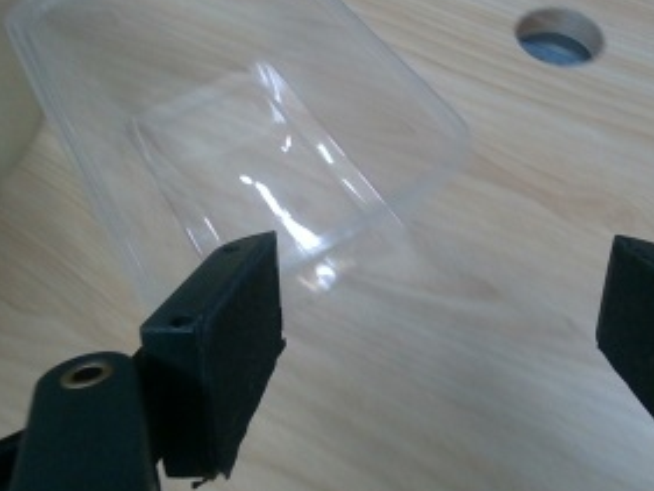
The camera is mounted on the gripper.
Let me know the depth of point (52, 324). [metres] It's 0.217 m away.
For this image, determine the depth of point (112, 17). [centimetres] Point (112, 17) sits about 30.9 cm away.
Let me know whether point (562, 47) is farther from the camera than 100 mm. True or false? True.
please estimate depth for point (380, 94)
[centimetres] Estimated at 26.0 cm.
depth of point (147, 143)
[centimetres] Maybe 25.9 cm.
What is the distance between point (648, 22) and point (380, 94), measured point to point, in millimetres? Roughly 163 mm.
